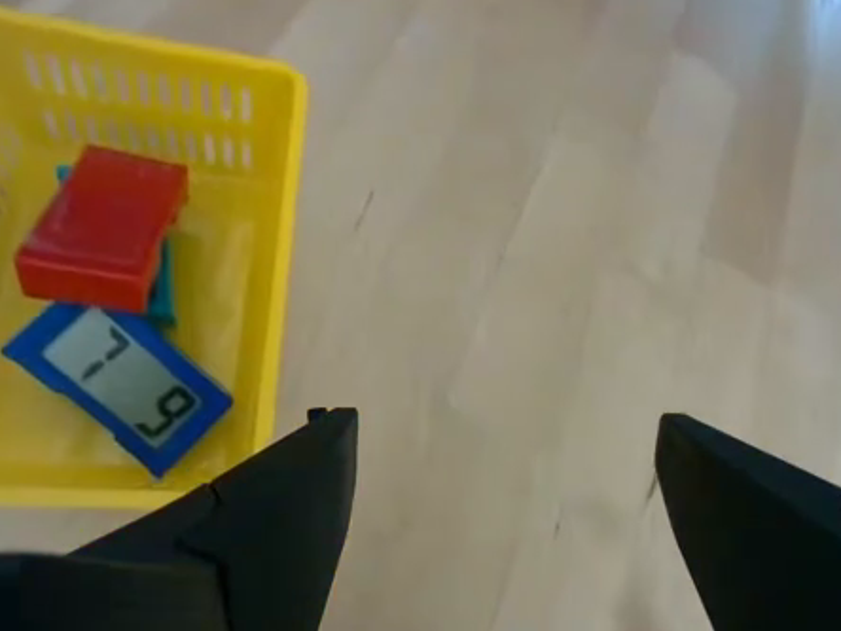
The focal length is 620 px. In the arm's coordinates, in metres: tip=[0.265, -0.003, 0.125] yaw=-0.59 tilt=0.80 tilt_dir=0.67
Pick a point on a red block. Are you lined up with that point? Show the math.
Red block: pixel (103, 224)
Where the gripper would land if lowered vertically: (370, 517)
Gap right in the image ~ -0.096 m
Gap up in the image ~ 0.079 m
Image right, in the arm's axes = (cos(yaw), sin(yaw)) = (cos(-0.59), sin(-0.59)) = (0.831, -0.556)
Image up, in the arm's axes = (-sin(yaw), cos(yaw)) = (0.556, 0.831)
Move = gap right * image right + gap up * image up = -0.096 * (0.831, -0.556) + 0.079 * (0.556, 0.831) = (-0.036, 0.119) m
Goal = tip + move = (0.265, -0.003) + (-0.036, 0.119) = (0.229, 0.116) m
Distance to move = sqrt((-0.036)**2 + 0.119**2) = 0.124 m
Lined up (within 0.02 m)? 0.124 >= 0.02, so no
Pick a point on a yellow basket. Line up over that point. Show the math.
Yellow basket: pixel (277, 124)
Where the gripper would land if lowered vertically: (370, 517)
Gap right in the image ~ -0.049 m
Gap up in the image ~ 0.134 m
Image right, in the arm's axes = (cos(yaw), sin(yaw)) = (cos(-0.59), sin(-0.59)) = (0.831, -0.556)
Image up, in the arm's axes = (-sin(yaw), cos(yaw)) = (0.556, 0.831)
Move = gap right * image right + gap up * image up = -0.049 * (0.831, -0.556) + 0.134 * (0.556, 0.831) = (0.034, 0.139) m
Goal = tip + move = (0.265, -0.003) + (0.034, 0.139) = (0.299, 0.136) m
Distance to move = sqrt(0.034**2 + 0.139**2) = 0.143 m
Lined up before the move (within 0.02 m)? 0.143 >= 0.02, so no
